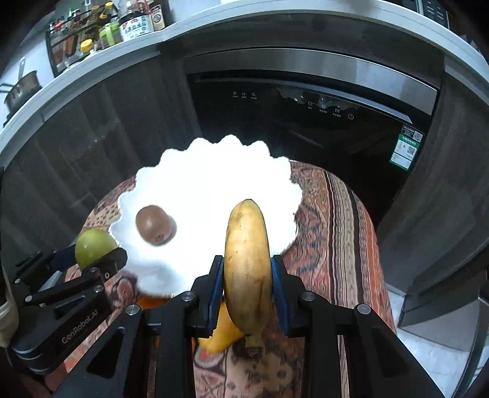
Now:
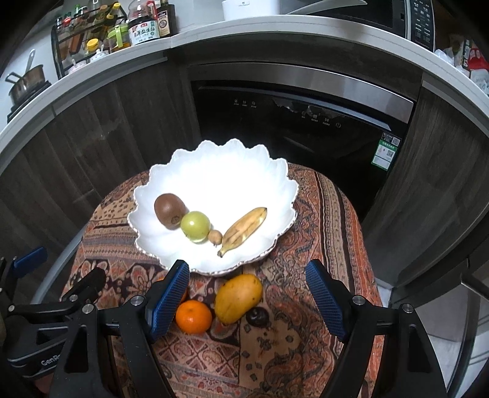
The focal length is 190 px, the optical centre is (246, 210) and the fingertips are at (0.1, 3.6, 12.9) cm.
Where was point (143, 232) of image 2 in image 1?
[126, 246]
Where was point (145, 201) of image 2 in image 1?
[130, 212]
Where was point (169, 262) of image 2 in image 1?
[150, 285]
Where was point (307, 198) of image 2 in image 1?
[314, 204]
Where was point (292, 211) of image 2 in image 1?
[293, 224]
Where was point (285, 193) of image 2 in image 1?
[287, 200]
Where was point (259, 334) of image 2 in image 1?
[247, 366]
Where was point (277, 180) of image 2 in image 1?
[279, 181]
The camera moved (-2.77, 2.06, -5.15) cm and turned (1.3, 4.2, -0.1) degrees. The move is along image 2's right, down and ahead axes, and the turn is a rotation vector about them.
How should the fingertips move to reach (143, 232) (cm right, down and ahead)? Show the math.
In image 1: (126, 246)
Lens distortion: too large to triangulate
Depth ≈ 27.0 cm
Right of the camera ≈ -16.6 cm
Down from the camera ≈ 3.5 cm
From the fingertips = (right, down, depth) − fingertips = (-16.6, 3.5, 27.0) − (0.1, 3.6, 12.9) = (-16.7, -0.1, 14.1) cm
Between the fingers? no
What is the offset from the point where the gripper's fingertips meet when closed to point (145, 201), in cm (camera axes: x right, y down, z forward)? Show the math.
In image 1: (130, 212)
Lens distortion: too large to triangulate
Depth ≈ 31.3 cm
Right of the camera ≈ -18.6 cm
Down from the camera ≈ -1.7 cm
From the fingertips = (right, down, depth) − fingertips = (-18.6, -1.7, 31.3) − (0.1, 3.6, 12.9) = (-18.7, -5.3, 18.4) cm
Between the fingers? no
